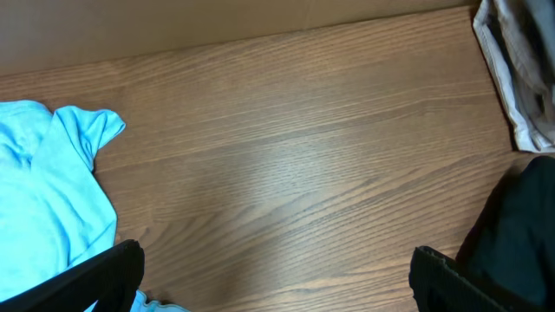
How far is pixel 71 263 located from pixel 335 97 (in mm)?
428

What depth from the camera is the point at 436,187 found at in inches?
16.84

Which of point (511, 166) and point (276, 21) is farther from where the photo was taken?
point (511, 166)

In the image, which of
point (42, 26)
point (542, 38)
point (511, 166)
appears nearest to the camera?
point (42, 26)

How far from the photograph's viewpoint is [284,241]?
15.61 inches

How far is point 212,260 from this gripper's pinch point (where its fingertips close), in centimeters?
32.2

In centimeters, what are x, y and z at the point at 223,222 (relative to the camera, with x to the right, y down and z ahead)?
(-7.7, 9.2, 39.4)

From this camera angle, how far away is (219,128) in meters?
0.42

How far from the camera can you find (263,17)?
40.1cm

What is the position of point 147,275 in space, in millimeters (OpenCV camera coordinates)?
(-175, 159, 375)

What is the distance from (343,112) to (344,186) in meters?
0.12

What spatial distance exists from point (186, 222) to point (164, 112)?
0.537 ft

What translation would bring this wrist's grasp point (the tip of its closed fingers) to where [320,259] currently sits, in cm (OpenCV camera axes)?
(6.0, 11.1, 30.1)

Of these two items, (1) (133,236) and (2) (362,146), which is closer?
(1) (133,236)

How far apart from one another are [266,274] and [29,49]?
42.6cm

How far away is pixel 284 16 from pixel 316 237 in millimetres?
322

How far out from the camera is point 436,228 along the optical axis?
0.42m

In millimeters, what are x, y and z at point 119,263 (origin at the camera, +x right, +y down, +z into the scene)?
(-47, 31, 82)

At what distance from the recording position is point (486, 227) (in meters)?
0.41

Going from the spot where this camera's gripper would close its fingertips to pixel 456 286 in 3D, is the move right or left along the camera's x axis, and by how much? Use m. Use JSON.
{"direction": "right", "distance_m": 0.047}

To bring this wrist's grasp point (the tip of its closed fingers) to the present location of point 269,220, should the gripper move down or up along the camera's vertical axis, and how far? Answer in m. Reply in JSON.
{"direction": "down", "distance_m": 0.057}

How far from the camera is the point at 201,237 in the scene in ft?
1.27

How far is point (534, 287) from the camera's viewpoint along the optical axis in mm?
384

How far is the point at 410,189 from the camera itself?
42.4cm

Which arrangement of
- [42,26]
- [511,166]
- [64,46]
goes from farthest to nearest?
[511,166], [64,46], [42,26]

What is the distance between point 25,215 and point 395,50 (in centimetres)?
58.5

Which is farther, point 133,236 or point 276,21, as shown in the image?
point 276,21
